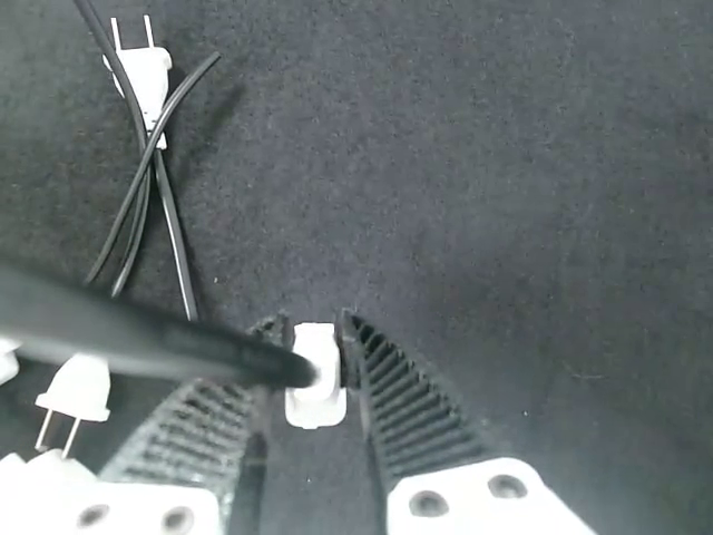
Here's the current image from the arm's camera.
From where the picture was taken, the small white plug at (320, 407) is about 11.9 centimetres away.
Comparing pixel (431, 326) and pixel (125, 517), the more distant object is pixel (431, 326).
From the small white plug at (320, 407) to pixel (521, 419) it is 10.7 centimetres.
